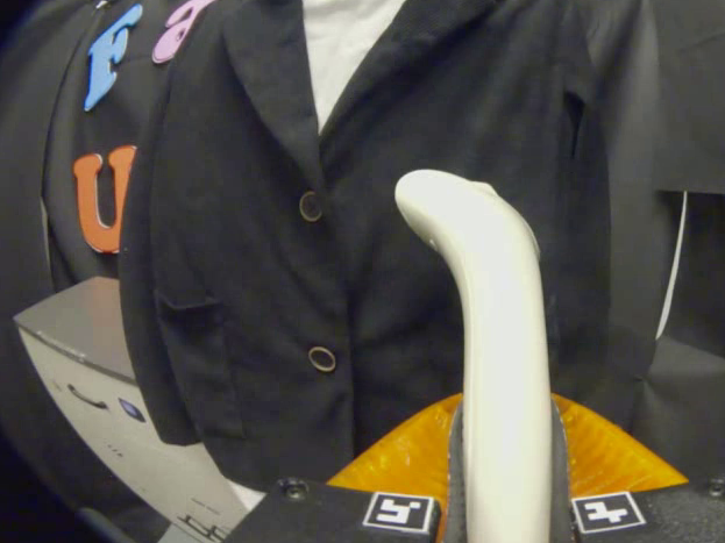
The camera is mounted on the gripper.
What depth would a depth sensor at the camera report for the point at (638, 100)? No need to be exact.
approximately 596 mm
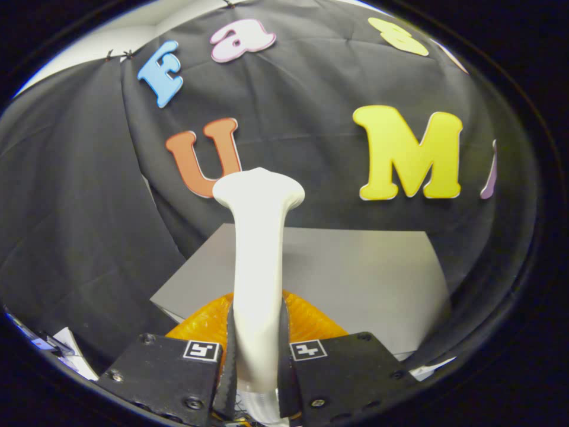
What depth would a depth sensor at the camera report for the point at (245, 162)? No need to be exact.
approximately 564 mm
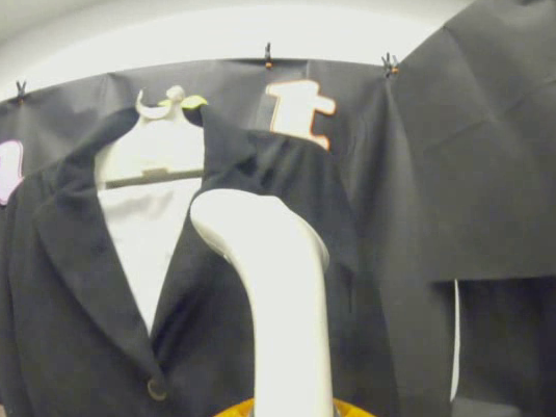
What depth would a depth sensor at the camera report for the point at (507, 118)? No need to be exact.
approximately 532 mm
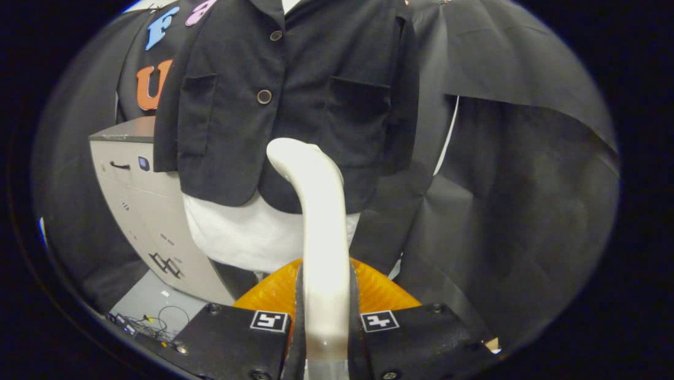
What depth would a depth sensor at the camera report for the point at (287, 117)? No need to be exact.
approximately 257 mm
